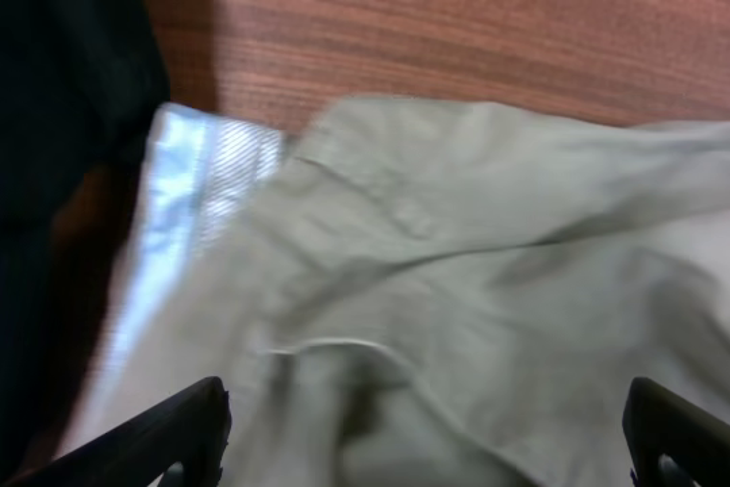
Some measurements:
the black cloth located at [83, 80] separation from fingertips - 143 mm
